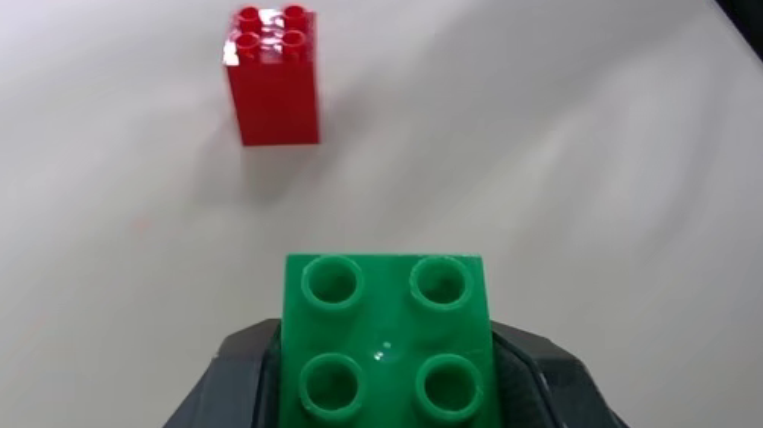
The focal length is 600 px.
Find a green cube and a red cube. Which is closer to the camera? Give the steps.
Green cube: at (389, 410), depth ≈ 8.1 cm
Red cube: at (271, 43), depth ≈ 21.7 cm
Depths: 8.1 < 21.7
Answer: green cube
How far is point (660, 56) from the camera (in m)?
0.26
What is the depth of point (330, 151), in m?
0.24
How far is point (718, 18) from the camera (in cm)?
26.9
